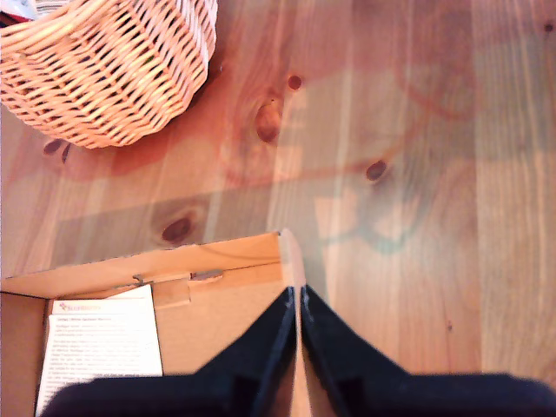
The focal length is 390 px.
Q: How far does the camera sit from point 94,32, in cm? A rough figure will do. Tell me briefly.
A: Roughly 22 centimeters from the viewpoint.
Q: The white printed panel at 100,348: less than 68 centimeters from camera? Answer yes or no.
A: Yes
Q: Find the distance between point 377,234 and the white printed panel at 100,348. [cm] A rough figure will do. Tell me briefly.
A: About 21 centimeters.
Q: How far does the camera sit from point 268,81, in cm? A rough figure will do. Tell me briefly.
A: 32 centimeters from the camera.
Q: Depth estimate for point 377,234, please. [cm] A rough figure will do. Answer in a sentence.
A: I'd say 26 centimeters.
